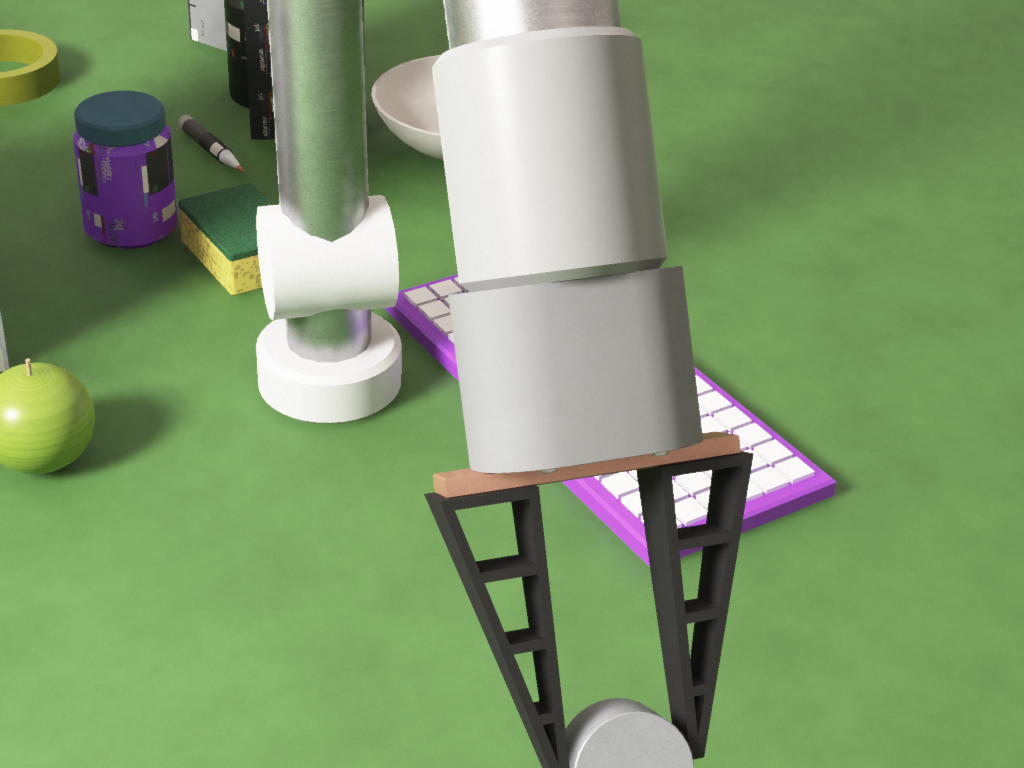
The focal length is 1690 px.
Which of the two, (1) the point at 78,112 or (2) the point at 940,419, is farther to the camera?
(1) the point at 78,112

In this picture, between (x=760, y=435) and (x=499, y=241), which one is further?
(x=760, y=435)

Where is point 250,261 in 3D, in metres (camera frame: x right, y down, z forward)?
(-0.173, -0.081, 1.123)

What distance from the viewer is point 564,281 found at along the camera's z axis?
18.93 inches

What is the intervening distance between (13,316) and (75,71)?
0.380 meters

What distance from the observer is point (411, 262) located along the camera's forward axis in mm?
1177

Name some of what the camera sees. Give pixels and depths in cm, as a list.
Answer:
- sponge [225, 234]: 113.3 cm
- marker [208, 141]: 129.0 cm

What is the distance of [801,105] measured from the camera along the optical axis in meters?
1.411

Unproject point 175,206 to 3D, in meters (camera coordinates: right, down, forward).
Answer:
(-0.236, -0.124, 1.186)

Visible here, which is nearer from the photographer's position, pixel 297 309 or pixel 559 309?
pixel 559 309

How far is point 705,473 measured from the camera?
968 mm

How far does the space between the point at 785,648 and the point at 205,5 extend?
2.740ft

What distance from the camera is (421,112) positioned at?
1349 mm

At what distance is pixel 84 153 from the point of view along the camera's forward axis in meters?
1.136

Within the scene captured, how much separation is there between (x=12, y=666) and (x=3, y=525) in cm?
11.3

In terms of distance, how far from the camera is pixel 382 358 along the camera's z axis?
101.5 cm

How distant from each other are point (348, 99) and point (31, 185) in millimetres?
410

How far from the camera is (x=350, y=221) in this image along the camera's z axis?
0.966 metres
